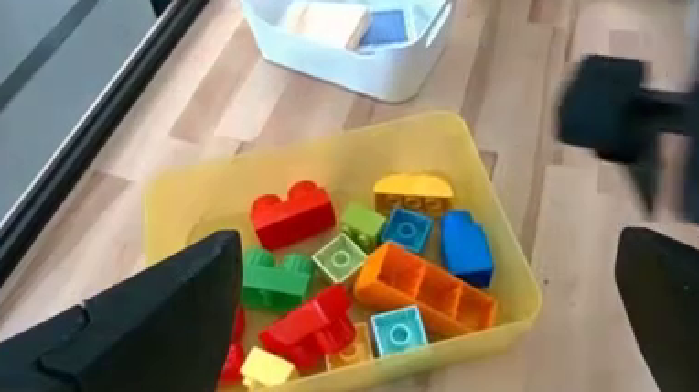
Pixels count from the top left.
In the approach direction, what's the distance between the fingertips and the teal die seen at column 397, row 326 (m)?
Answer:
0.233
How far is the yellow bin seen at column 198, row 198 from where the fingertips are (m)?
Answer:
0.407
to reach the blue block seen at column 467, row 255 do the jaws go right?
Answer:
Yep.
Is the orange block seen at column 401, row 281 inside 0.2 m of the manipulator's finger tips?
Answer:
Nope.
